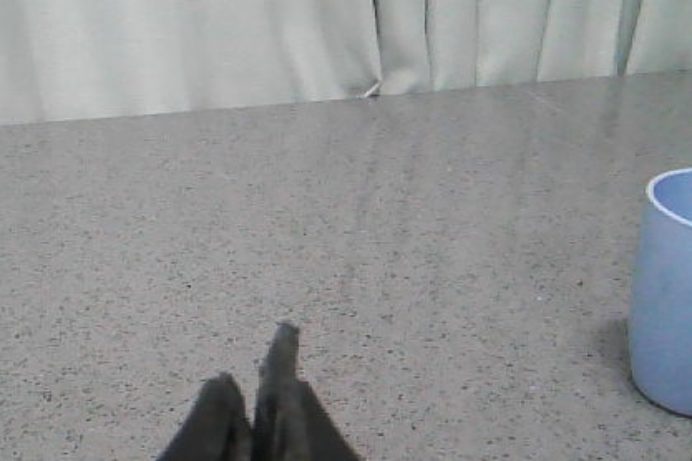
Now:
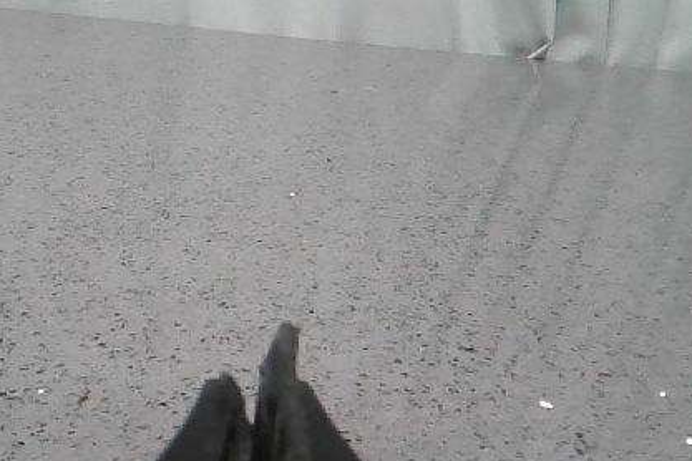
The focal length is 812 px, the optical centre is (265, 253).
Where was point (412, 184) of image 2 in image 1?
[260, 299]
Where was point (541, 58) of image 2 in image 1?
[376, 95]
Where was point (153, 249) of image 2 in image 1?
[36, 442]
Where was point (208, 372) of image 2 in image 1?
out of view
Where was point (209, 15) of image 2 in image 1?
[63, 108]
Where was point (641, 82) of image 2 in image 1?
[464, 107]
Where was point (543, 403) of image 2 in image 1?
out of view
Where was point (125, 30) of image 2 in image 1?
out of view
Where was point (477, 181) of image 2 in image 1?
[316, 281]
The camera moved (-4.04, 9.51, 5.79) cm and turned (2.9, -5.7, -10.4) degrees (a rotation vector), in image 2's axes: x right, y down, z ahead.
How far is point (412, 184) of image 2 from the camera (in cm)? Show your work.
Match in image 1: (260, 299)
Lens distortion: small
Without the rotation = (260, 299) rotated by (-2.9, 5.7, 10.4) degrees = (329, 346)
Parallax in y = 346 - 184 = 162 px
Pixels from centre = 346 - 253 = 93 px
Depth = (focal length * move down - pixels from centre * move ahead) / parallax = (812 * 9.51 - 93 * 5.79) / 162 = (7722.12 - 538.47) / 162 = 7183.65 / 162 = 44.3 cm
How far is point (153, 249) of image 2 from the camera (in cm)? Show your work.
Match in image 1: (36, 442)
Lens distortion: small
Without the rotation = (36, 442) rotated by (-2.9, 5.7, 10.4) degrees = (85, 444)
Parallax in y = 444 - 249 = 195 px
Pixels from centre = 444 - 253 = 191 px
Depth = (focal length * move down - pixels from centre * move ahead) / parallax = (812 * 9.51 - 191 * 5.79) / 195 = (7722.12 - 1105.89) / 195 = 6616.23 / 195 = 33.9 cm
